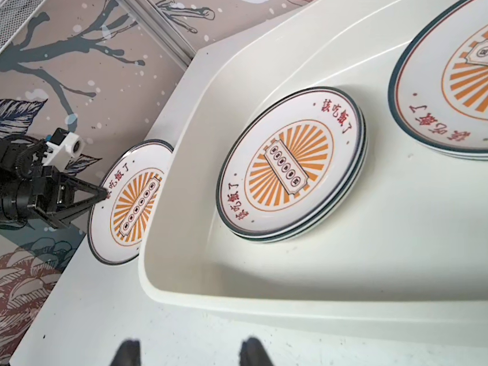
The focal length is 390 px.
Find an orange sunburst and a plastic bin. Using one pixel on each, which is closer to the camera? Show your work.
Orange sunburst: at (128, 201), depth ≈ 58.3 cm
Plastic bin: at (416, 262), depth ≈ 28.3 cm
Compare the depths: 28.3 < 58.3
Closer to the camera: plastic bin
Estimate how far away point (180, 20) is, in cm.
89.8
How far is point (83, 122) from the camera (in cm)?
84.3
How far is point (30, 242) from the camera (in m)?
0.772
